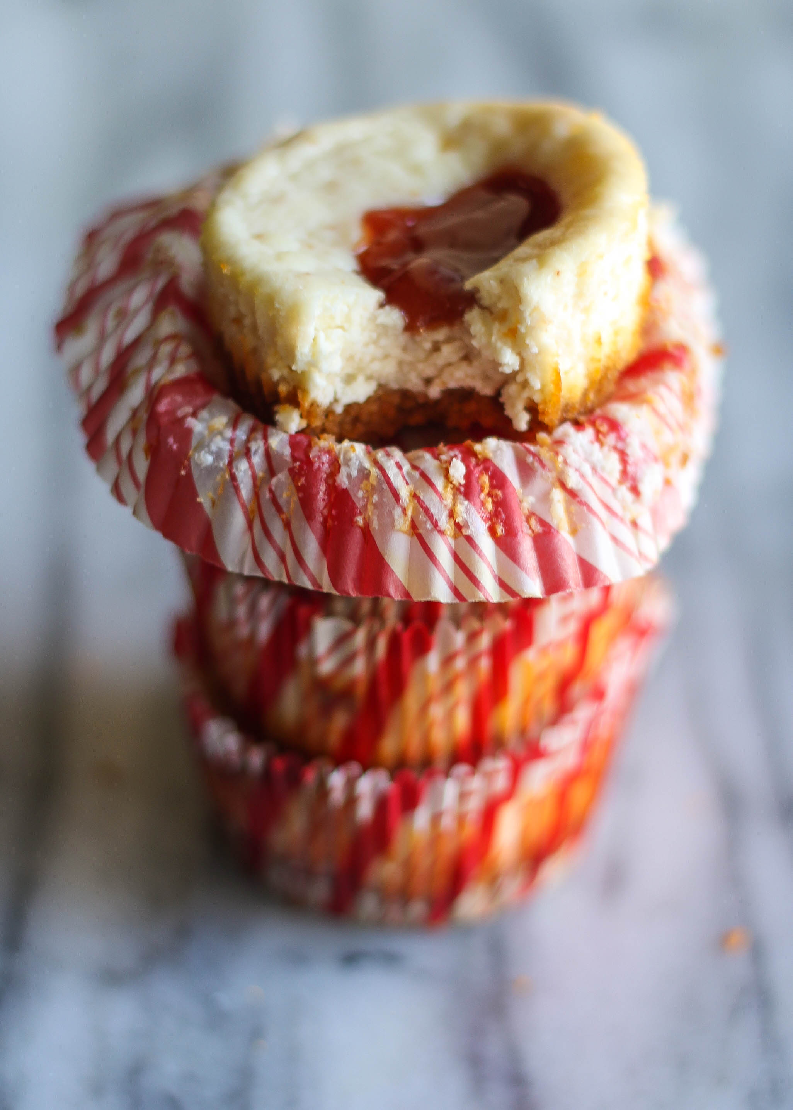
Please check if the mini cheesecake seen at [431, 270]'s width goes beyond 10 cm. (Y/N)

N

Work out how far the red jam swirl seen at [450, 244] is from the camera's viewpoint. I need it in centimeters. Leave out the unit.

27.6

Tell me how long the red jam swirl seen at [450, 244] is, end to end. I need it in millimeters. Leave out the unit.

31

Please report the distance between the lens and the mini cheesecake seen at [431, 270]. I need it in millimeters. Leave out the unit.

267

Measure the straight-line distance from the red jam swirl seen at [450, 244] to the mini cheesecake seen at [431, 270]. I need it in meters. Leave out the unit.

0.011

